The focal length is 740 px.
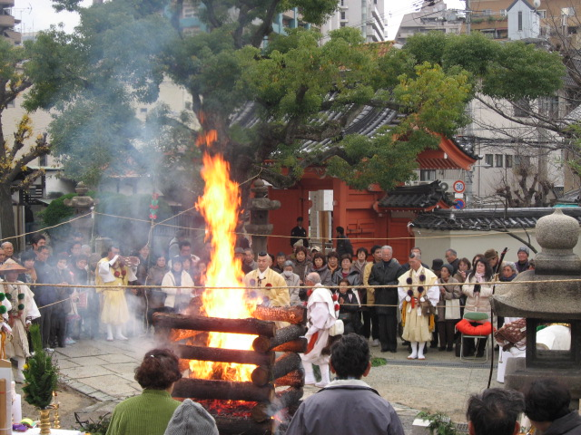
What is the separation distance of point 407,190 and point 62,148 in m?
8.92

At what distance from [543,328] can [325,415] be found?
374cm

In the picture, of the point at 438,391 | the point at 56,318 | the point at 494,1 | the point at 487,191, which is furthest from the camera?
the point at 494,1

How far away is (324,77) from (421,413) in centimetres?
683

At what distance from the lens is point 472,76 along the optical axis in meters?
14.1

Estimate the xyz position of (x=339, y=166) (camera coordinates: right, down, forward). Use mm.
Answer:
(965, -1000, 14461)

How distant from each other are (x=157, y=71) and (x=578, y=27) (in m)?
8.61

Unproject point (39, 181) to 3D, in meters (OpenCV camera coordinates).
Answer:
(-9.77, -1.40, 28.88)

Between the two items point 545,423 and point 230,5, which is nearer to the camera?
point 545,423

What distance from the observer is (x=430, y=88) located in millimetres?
13055

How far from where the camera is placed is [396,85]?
1456cm

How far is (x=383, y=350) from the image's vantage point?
1321 centimetres

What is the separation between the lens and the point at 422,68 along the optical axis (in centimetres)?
1327

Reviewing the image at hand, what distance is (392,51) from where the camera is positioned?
1450cm

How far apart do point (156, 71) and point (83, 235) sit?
17.3 feet

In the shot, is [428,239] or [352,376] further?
[428,239]

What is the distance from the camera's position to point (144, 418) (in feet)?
15.5

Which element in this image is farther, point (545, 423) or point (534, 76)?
point (534, 76)

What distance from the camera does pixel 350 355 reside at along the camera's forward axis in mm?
4520

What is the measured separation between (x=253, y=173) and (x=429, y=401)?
20.5 feet

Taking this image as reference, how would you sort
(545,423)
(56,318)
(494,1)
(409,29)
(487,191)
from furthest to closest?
(409,29)
(494,1)
(487,191)
(56,318)
(545,423)

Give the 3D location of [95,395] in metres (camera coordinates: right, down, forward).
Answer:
(-2.64, 2.42, 10.05)

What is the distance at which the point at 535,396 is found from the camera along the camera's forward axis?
4.25 meters
